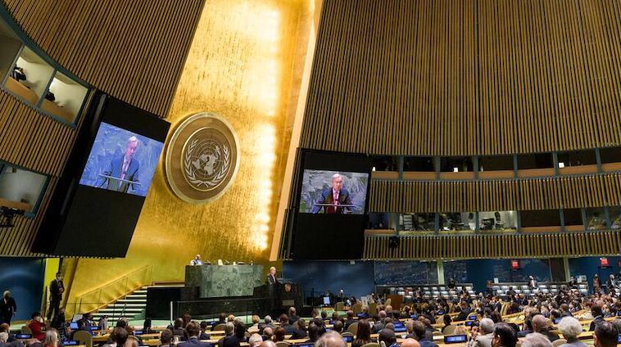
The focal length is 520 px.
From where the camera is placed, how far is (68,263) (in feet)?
54.3

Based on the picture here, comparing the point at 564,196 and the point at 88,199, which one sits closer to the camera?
the point at 88,199

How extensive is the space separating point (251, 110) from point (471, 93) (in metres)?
9.09

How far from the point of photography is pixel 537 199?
2126 centimetres

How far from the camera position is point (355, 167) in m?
20.4

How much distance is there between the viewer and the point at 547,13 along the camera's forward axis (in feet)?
68.2

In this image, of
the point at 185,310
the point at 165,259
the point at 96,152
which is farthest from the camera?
the point at 165,259

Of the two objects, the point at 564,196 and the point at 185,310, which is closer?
the point at 185,310

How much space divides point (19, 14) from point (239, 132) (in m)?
10.7

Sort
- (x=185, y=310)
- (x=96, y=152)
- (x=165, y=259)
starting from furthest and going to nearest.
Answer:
1. (x=165, y=259)
2. (x=185, y=310)
3. (x=96, y=152)

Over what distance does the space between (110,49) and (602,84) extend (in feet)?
58.5

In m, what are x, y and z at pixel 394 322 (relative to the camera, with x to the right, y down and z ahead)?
(1.68, 3.00, 10.43)

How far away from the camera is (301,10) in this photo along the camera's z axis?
2193 cm

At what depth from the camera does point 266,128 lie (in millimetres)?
21286

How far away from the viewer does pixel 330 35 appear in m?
20.1

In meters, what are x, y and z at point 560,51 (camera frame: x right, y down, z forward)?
(9.93, -4.87, 20.65)

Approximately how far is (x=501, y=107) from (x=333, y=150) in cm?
726

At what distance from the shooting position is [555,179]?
21.2 metres

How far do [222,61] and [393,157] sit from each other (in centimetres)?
834

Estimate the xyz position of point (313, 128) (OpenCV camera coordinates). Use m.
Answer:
(0.11, -1.78, 20.07)

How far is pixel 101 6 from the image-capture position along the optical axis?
12.8m

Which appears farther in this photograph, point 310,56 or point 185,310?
point 310,56

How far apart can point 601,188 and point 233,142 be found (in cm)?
1452
